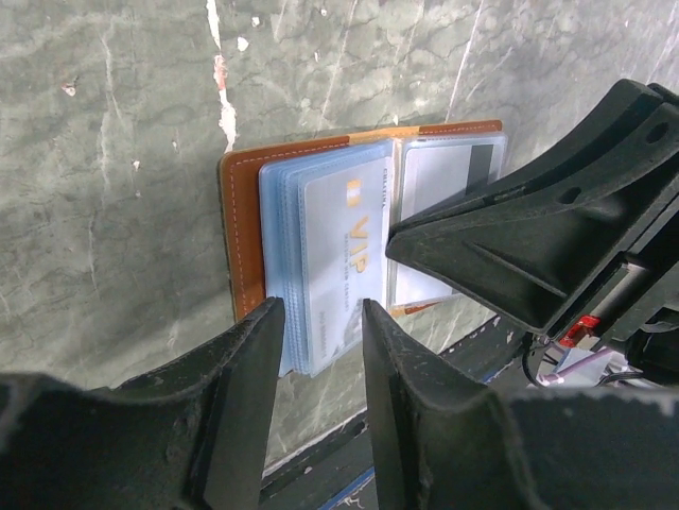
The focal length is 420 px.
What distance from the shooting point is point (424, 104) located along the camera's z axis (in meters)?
0.201

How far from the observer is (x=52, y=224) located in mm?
118

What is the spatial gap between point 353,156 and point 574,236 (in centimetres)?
9.6

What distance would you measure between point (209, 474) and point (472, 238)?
146 millimetres

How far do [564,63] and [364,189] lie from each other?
0.663ft

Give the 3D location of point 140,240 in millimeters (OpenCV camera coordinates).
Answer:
(-65, -6, 136)

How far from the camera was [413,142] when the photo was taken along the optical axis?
18.7cm

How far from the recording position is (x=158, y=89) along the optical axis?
0.407 ft

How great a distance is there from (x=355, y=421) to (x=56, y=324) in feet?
0.583

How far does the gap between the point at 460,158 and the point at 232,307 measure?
12.6 cm

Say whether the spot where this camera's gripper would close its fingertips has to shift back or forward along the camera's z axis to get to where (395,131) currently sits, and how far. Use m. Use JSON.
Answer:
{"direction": "forward", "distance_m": 0.041}

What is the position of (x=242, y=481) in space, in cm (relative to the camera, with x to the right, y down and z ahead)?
(-2.2, 5.0, 9.2)

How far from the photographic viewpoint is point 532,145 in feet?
0.927

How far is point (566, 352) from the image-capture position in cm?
49.1

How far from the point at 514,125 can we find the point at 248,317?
0.719 feet

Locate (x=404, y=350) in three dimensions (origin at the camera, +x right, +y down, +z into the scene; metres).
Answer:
(0.015, 0.021, 0.095)

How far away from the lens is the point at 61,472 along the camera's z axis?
38 mm

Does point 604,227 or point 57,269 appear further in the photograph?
point 604,227

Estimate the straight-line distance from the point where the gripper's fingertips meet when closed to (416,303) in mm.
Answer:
90

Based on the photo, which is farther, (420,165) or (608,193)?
(420,165)

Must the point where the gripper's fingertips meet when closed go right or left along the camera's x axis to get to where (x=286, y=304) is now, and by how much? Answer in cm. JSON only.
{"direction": "left", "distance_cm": 2.2}

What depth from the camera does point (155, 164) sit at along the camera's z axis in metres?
0.131

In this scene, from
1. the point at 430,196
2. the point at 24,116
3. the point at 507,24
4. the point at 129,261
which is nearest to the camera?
the point at 24,116

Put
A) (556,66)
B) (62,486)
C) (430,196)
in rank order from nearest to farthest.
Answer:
(62,486)
(430,196)
(556,66)

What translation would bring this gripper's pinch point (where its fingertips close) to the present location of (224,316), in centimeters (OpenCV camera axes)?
(-4.7, 0.5, 1.7)

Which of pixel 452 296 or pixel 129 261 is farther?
pixel 452 296

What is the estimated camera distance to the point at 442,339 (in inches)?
11.41
